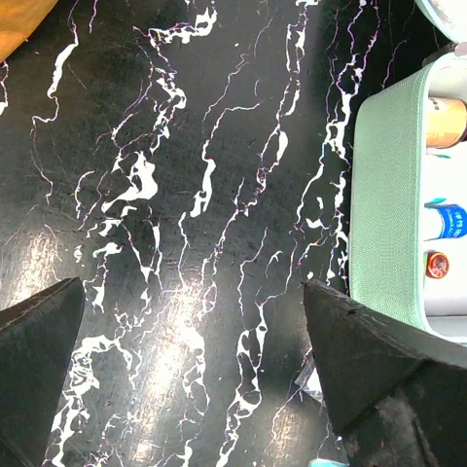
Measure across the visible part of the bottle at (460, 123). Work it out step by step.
True size ≈ 3.6 cm
Endpoints: (460, 99), (460, 141)
Size in pixels = 141 - 99 = 42 px
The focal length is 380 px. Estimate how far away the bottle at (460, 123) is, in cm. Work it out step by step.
Distance = focal length * true size / size in pixels = 380 * 3.6 / 42 = 32.6 cm
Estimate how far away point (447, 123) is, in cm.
32.1
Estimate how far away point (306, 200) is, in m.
0.348
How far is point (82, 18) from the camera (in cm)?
30.6
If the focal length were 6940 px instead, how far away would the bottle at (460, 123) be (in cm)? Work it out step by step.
Distance = focal length * true size / size in pixels = 6940 * 3.6 / 42 = 594.9 cm
